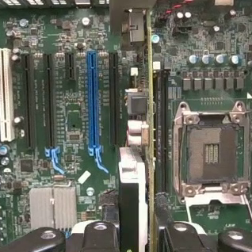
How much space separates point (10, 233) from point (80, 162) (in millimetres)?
101

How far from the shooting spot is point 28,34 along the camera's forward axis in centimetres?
28.8

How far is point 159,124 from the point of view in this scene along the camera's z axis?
0.306 m

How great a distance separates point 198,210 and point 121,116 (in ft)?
0.406

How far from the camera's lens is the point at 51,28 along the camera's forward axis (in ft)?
0.949

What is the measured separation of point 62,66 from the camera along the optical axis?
29.4 cm

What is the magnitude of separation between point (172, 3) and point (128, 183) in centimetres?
21.4

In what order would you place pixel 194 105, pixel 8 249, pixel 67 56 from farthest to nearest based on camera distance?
pixel 194 105, pixel 67 56, pixel 8 249

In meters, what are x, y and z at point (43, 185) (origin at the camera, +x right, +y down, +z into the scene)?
(-0.081, 0.058, 0.308)

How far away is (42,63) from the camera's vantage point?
290mm

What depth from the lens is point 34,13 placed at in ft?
0.940

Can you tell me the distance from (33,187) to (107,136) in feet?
0.290

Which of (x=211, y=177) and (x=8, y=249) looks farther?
(x=211, y=177)

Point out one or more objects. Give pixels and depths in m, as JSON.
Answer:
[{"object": "gpu", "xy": [131, 177], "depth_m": 0.133}, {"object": "open CPU socket", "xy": [212, 150], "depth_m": 0.315}, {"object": "motherboard", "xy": [68, 130], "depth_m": 0.303}]

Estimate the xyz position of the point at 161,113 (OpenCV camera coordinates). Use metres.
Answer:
(0.034, -0.012, 0.304)

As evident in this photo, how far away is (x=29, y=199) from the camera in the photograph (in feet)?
1.015

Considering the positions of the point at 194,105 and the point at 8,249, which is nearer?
the point at 8,249

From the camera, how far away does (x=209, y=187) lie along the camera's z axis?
315mm
